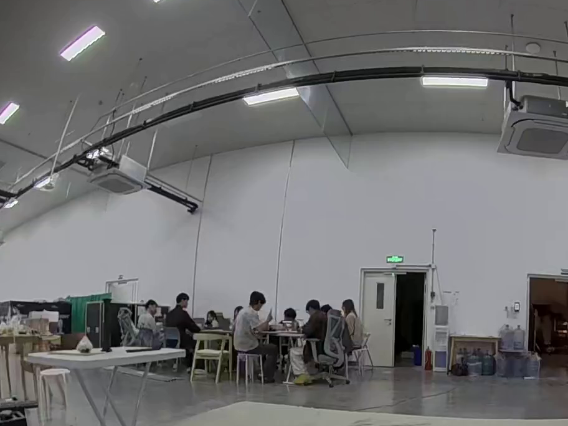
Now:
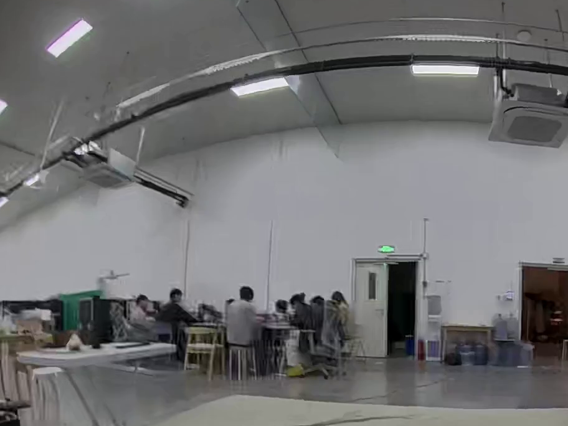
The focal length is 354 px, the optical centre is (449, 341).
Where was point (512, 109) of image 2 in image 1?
[521, 121]
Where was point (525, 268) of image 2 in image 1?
[533, 279]
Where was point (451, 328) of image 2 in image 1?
[459, 339]
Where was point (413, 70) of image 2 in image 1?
[424, 81]
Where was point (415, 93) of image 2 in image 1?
[425, 105]
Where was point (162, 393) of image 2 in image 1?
[170, 398]
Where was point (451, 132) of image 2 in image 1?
[460, 144]
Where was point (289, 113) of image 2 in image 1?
[300, 122]
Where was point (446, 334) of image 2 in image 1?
[453, 345]
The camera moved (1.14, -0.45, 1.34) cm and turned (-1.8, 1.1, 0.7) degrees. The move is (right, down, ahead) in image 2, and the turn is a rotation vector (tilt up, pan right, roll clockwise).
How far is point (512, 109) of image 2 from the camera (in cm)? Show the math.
Same point in image 1: (521, 121)
Lens distortion: too large to triangulate
Depth by eye ≈ 352.5 cm
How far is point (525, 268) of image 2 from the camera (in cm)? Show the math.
Same point in image 1: (533, 279)
Lens distortion: small
Corrected for the turn = (533, 279) rotated by (1.8, -1.1, -0.7) degrees = (526, 267)
Shift in x = 526 − 525 = 1 px, too small to triangulate
Depth by eye ≈ 734.6 cm
